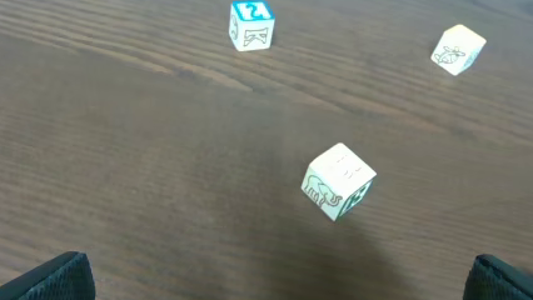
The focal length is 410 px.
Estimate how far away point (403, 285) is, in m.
0.231
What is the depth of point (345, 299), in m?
0.221
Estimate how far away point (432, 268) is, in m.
0.241
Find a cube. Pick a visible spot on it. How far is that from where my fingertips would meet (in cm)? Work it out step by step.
Where the fingertips would meet: pixel (271, 275), depth ≈ 9.5 cm
Cube: pixel (338, 179), depth ≈ 23.5 cm
Forward = object depth − fingertip depth = 23.5 − 9.5 = 14.0 cm
Right of the fingertips ≈ 3.7 cm
Down from the fingertips ≈ -0.6 cm
Total distance = √(forward² + right² + down²) = √(14.0² + 3.7² + (-0.6)²) = 14.5 cm
